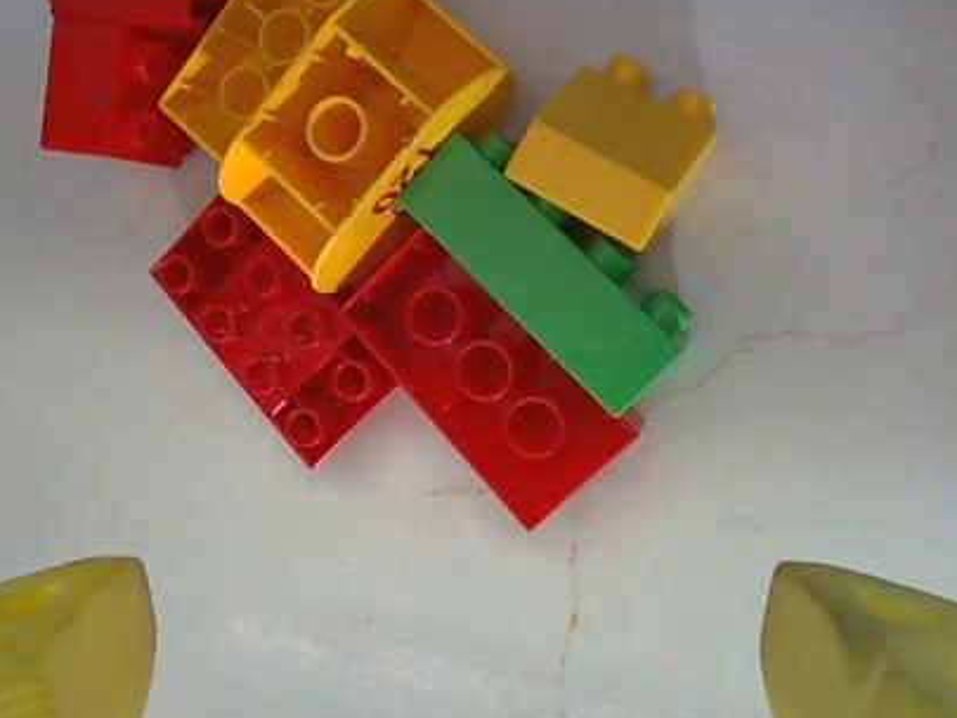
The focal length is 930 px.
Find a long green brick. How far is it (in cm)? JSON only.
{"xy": [558, 286], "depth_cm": 18.4}
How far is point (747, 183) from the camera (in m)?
0.204
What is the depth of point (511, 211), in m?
0.187
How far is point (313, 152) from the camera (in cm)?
19.3
